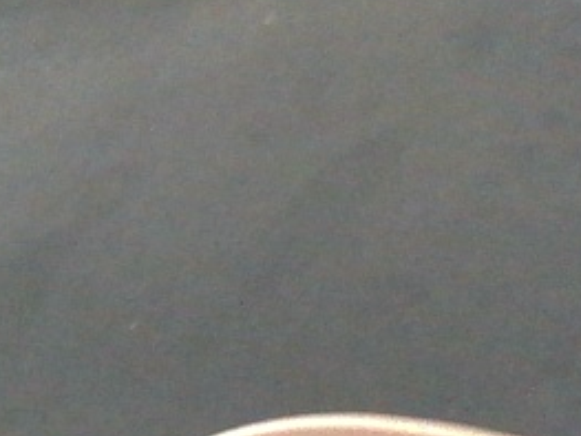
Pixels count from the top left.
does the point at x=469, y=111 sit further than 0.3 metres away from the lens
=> Yes
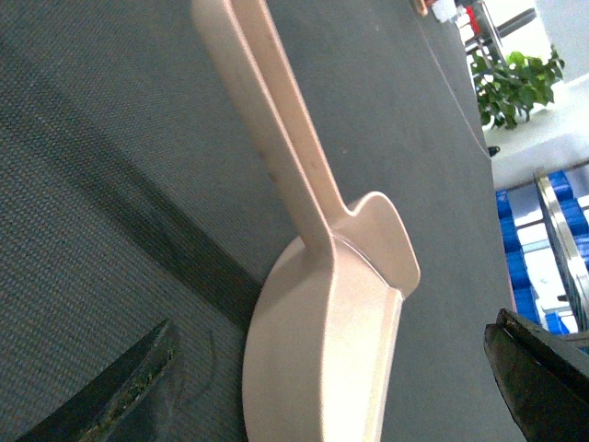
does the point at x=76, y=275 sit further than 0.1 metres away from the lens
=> Yes
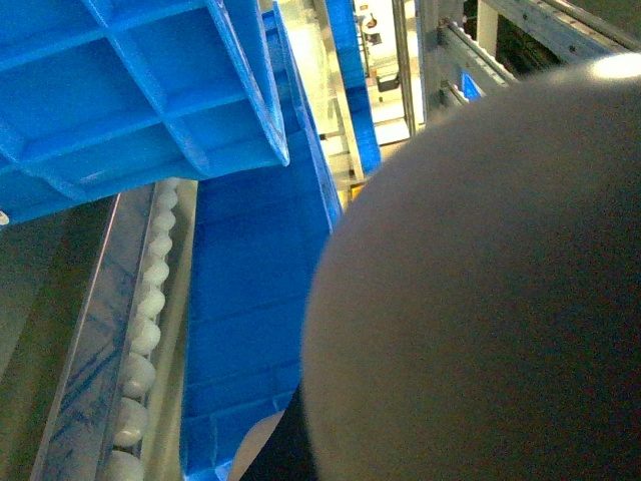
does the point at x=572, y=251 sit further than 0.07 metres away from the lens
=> No
